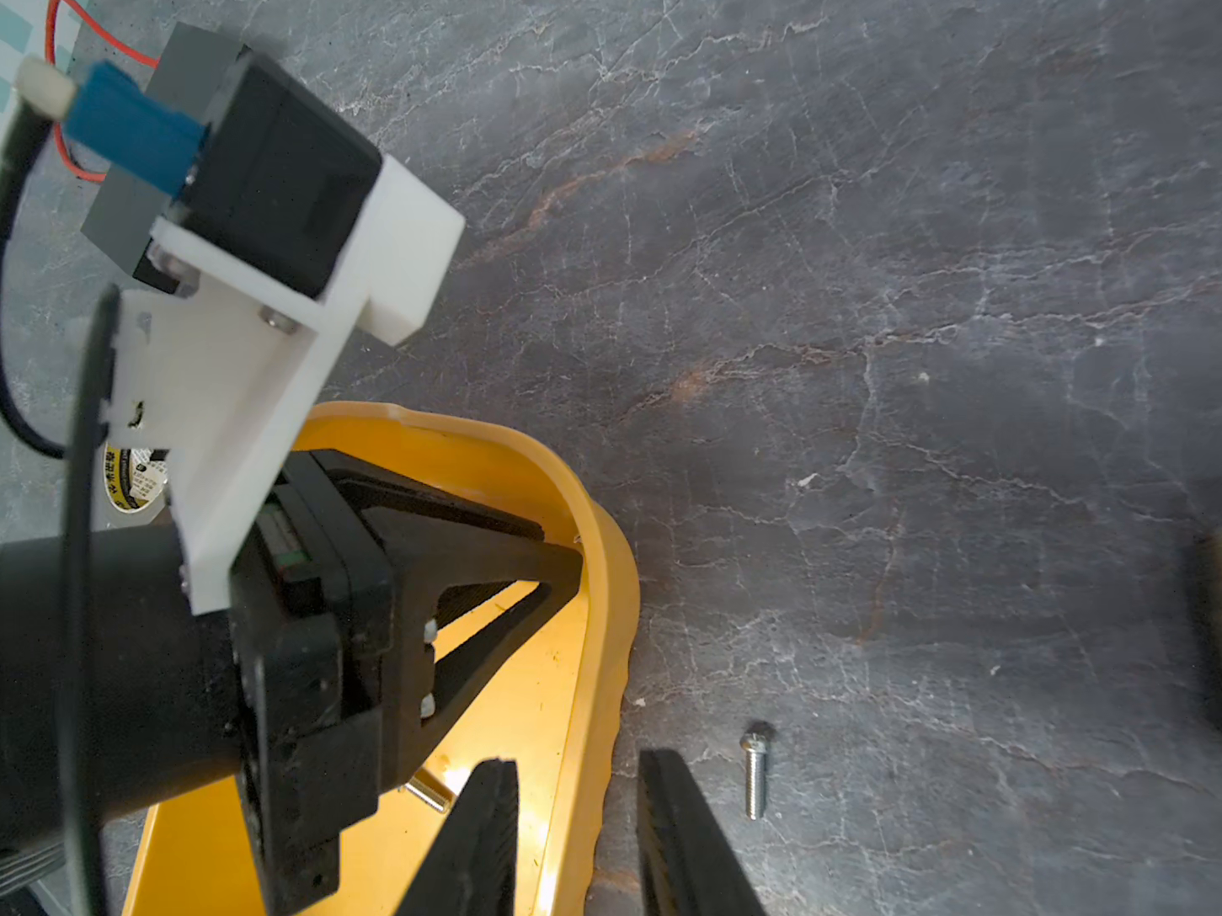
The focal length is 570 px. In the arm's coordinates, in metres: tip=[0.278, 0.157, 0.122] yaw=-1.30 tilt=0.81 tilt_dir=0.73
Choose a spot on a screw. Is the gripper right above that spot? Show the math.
Screw: pixel (755, 742)
Spot straight below the gripper: (718, 717)
Error right in the picture ≈ 0.012 m
Error up in the picture ≈ -0.005 m
Picture right, in the arm's axes = (cos(yaw), sin(yaw)) = (cos(-1.30), sin(-1.30)) = (0.267, -0.964)
Picture up, in the arm's axes = (-sin(yaw), cos(yaw)) = (0.964, 0.267)
Move = error right · picture right + error up · picture up = 0.012 · (0.267, -0.964) + (-0.005) · (0.964, 0.267) = (-0.002, -0.013) m
Target = tip + move = (0.278, 0.157) + (-0.002, -0.013) = (0.276, 0.144) m
Distance to move = √((-0.002)² + (-0.013)²) = 0.013 m
Lined up (within 0.02 m)? 0.013 < 0.02, so yes
